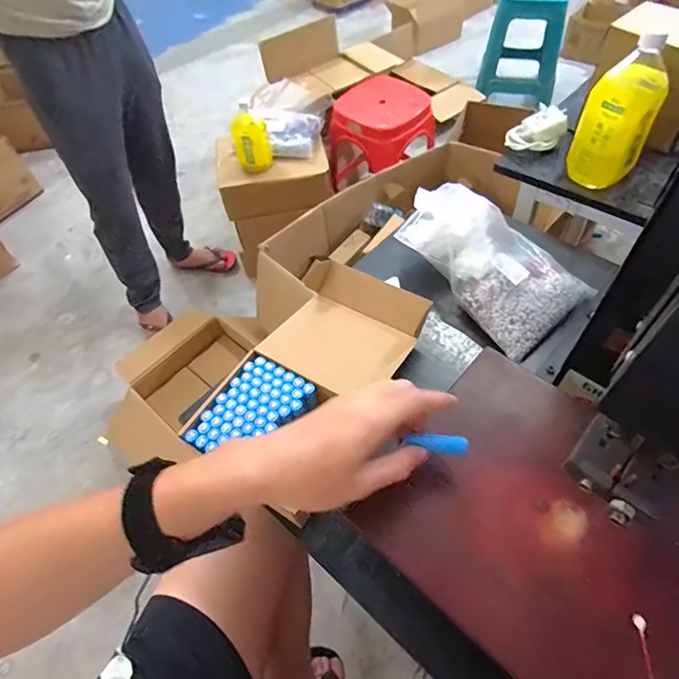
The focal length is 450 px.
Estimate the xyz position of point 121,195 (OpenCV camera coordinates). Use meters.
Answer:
(-0.654, -0.432, 1.363)

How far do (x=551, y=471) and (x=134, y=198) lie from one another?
55.41 inches

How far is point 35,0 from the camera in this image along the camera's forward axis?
3.479ft

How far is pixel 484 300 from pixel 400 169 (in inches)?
32.56

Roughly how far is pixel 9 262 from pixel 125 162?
762mm

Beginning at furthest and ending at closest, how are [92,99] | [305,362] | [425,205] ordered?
1. [92,99]
2. [425,205]
3. [305,362]

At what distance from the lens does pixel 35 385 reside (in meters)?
1.45

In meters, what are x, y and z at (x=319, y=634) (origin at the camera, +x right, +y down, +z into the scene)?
(-0.044, 0.671, 1.024)

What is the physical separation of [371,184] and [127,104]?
69.2 cm

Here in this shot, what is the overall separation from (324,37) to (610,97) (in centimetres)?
146.1

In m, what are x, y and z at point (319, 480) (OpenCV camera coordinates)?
(-0.013, 0.094, 0.302)

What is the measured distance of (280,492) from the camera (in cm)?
30.1

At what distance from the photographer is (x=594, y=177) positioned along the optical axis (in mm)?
668

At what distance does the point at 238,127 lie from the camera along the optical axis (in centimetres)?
133.5

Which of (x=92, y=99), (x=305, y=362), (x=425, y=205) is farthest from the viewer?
(x=92, y=99)

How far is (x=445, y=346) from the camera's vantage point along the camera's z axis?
60.2cm

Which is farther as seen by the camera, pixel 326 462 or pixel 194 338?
pixel 194 338

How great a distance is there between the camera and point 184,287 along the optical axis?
167.8 cm

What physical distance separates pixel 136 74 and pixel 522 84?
74.25 inches

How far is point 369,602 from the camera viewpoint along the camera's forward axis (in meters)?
0.44

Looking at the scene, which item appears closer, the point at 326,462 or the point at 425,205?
the point at 326,462

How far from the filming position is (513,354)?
571 millimetres

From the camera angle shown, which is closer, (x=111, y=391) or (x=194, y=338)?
(x=194, y=338)
